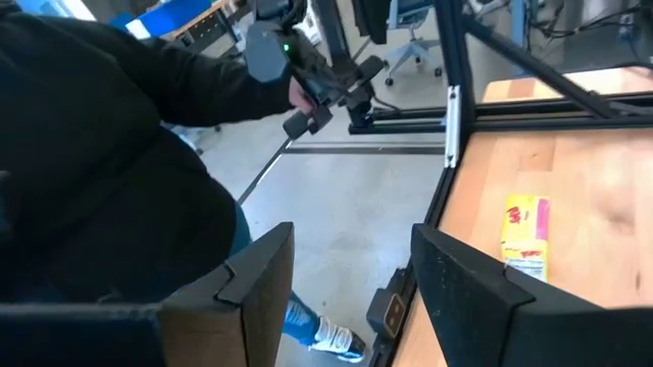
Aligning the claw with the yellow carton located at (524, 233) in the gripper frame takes 19.3 cm right and 11.3 cm down.
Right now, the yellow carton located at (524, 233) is 30.1 cm from the gripper tips.
